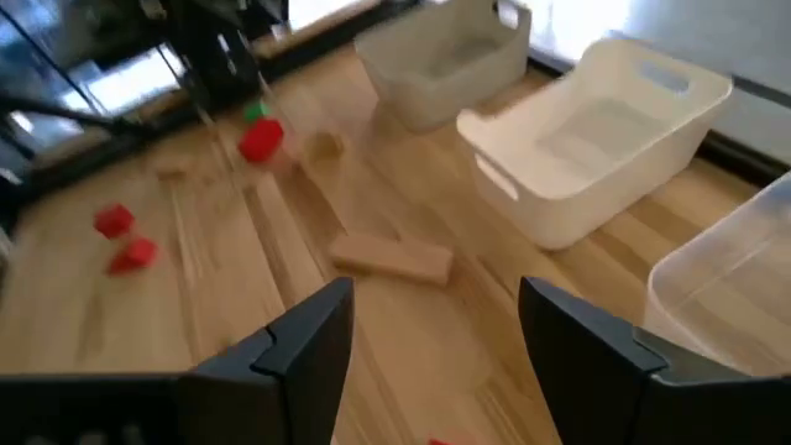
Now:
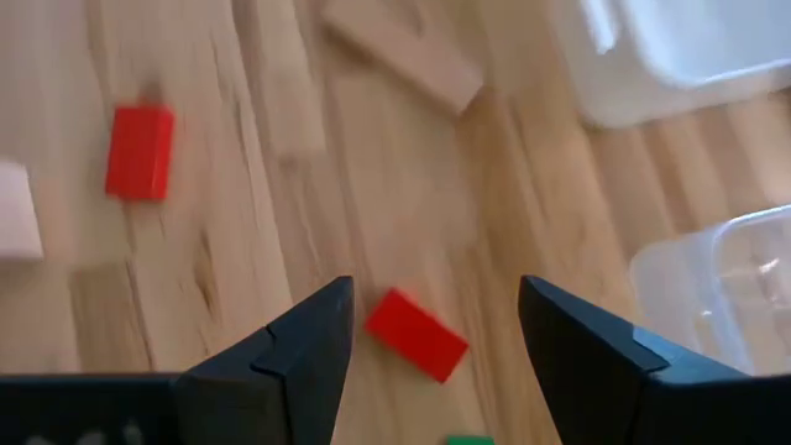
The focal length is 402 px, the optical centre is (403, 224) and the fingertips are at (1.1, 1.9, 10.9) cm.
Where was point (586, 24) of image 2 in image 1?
[500, 190]
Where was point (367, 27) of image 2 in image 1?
[362, 251]
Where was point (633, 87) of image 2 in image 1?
[546, 211]
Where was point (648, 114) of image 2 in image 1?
[590, 225]
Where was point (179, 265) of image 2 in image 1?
out of view
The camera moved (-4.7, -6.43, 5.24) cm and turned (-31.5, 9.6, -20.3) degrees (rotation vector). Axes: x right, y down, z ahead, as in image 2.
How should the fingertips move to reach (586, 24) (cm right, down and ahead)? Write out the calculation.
Same point in image 1: (500, 190)
Lens distortion: small
With the camera's turn undone = (500, 190) rotated by (31.5, -9.6, 20.3) degrees = (493, -27)
Parallax in x = 493 - 586 = -93 px
Pixels from centre = 493 - 403 = 90 px
Depth = (focal length · move right - pixels from centre · move ahead) / parallax = (402 · (-4.7) - 90 · 5.24) / (-93) = (-1889.4 - 471.6) / (-93) = -2361 / (-93) = 25.4 cm
Right of the camera ≈ 11.7 cm
Down from the camera ≈ -12.8 cm
From the fingertips = (right, down, depth) - fingertips = (11.7, -12.8, 25.4) - (1.1, 1.9, 10.9) = (10.6, -14.7, 14.5) cm
Between the fingers? no
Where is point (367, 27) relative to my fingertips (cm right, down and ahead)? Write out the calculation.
Same point in image 1: (362, 251)
Lens distortion: small
With the camera's turn undone = (362, 251) rotated by (31.5, -9.6, 20.3) degrees = (317, -19)
Parallax in x = 317 - 367 = -50 px
Pixels from centre = 317 - 403 = -86 px
Depth = (focal length · move right - pixels from centre · move ahead) / parallax = (402 · (-4.7) - (-86) · 5.24) / (-50) = (-1889.4 - (-450.64)) / (-50) = -1438.76 / (-50) = 28.8 cm
Right of the camera = (x - centre x) · depth / focal length = (367 - 403) · 28.8 / 402 = -2.6 cm
Down from the camera = (y - centre y) · depth / focal length = (27 - 224) · 28.8 / 402 = -14.1 cm
From the fingertips = (right, down, depth) - fingertips = (-2.6, -14.1, 28.8) - (1.1, 1.9, 10.9) = (-3.7, -16.0, 17.9) cm
Between the fingers? no
